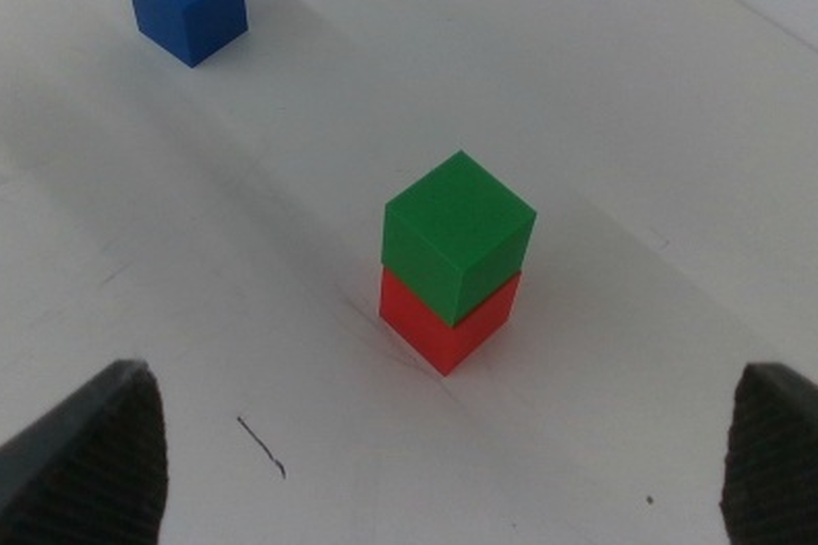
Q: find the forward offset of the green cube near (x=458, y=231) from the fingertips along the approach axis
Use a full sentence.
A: The axial distance from the jaws to the green cube near (x=458, y=231) is 11 in.
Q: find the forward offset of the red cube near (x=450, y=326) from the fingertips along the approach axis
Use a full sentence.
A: The axial distance from the jaws to the red cube near (x=450, y=326) is 12 in.
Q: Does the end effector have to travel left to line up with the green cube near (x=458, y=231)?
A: no
